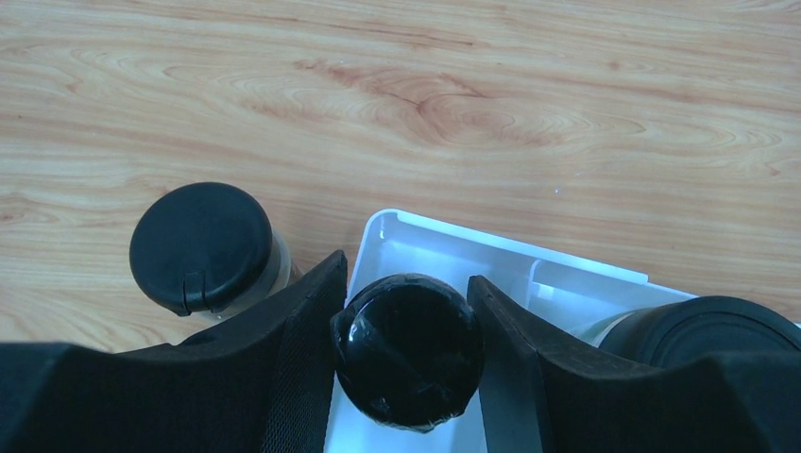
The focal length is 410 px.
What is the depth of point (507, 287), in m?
0.223
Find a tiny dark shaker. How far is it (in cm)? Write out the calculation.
Position in the image: (408, 347)
Endpoints: (374, 282), (444, 422)
Size in the image = sqrt((444 - 374)**2 + (422 - 282)**2) = 157 px
Physical size ~ 3.7 cm
Depth = focal length * physical size / size in the image = 410 * 3.7 / 157 = 9.7 cm
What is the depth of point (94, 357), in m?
0.034
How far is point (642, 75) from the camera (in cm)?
28.5
